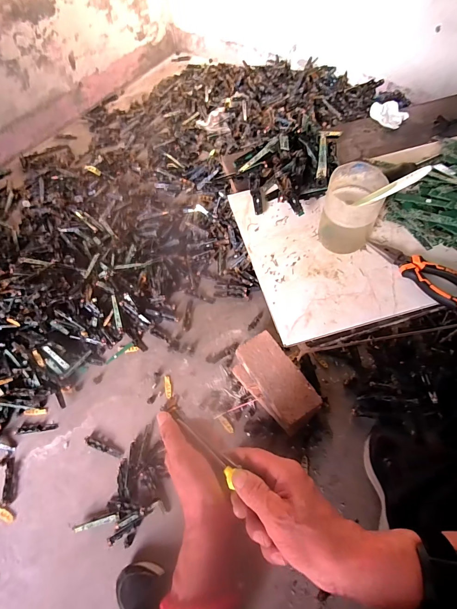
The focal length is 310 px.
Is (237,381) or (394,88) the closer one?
(237,381)

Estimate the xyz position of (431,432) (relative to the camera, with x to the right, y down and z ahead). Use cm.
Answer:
(46.5, 29.2, 71.2)

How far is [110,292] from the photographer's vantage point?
0.913 metres

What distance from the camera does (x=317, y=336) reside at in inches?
16.55

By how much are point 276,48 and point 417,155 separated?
3.639ft

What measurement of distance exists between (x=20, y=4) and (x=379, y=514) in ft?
5.871

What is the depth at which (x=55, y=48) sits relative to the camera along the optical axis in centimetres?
117.3

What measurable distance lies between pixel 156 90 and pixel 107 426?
4.598 ft

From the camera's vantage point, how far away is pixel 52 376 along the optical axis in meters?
0.845

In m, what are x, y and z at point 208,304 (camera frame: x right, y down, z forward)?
(-0.060, -0.001, 0.948)

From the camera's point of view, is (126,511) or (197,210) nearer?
(126,511)

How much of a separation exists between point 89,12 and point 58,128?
0.438 m

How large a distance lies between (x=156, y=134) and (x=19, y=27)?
53.3 centimetres

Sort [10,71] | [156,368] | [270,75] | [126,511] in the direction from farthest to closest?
1. [270,75]
2. [10,71]
3. [156,368]
4. [126,511]

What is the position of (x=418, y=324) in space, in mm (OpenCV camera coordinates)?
(510, 53, 834)

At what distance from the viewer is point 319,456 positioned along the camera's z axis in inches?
28.85

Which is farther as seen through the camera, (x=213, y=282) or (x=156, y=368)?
(x=213, y=282)

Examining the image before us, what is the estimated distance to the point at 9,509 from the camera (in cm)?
71.9

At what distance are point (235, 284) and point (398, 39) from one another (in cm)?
101.3

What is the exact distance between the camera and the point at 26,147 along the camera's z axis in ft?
4.220

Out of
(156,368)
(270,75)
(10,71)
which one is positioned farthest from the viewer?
(270,75)

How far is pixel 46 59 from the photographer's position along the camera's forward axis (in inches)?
46.16

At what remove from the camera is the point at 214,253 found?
1014 mm
